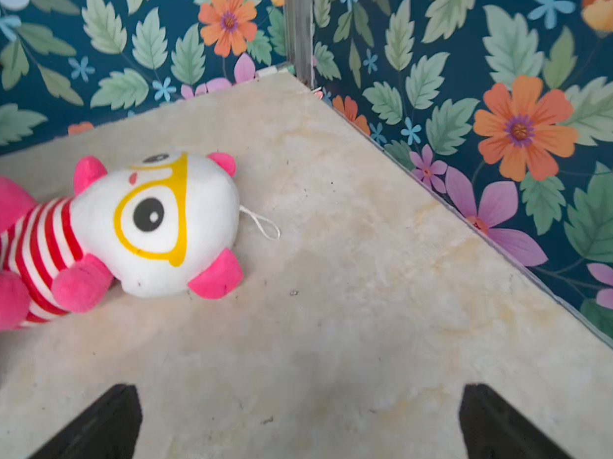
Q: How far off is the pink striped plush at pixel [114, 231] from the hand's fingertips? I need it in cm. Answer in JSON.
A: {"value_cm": 18.4}
